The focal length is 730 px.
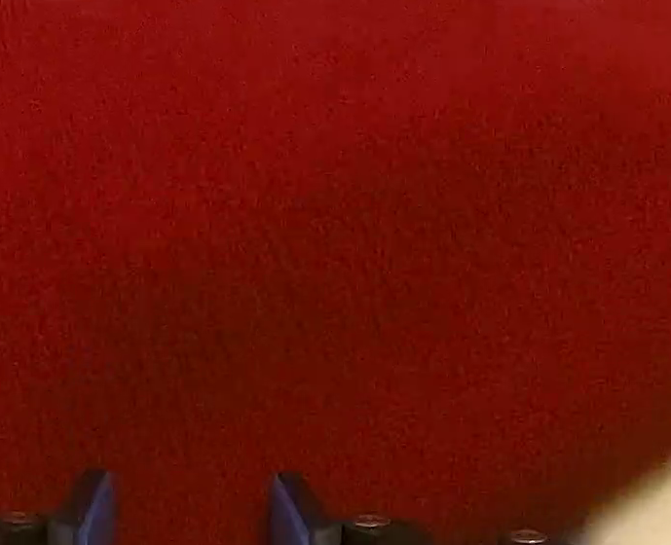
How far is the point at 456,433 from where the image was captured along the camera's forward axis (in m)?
0.188

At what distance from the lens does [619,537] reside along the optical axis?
21.9 cm

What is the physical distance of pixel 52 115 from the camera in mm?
240

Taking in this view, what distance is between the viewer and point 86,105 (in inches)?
9.65

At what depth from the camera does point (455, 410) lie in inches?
7.51

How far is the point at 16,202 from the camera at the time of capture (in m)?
0.216

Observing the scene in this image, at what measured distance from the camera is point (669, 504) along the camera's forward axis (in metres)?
0.230

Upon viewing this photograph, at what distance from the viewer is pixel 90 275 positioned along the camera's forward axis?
0.207 metres
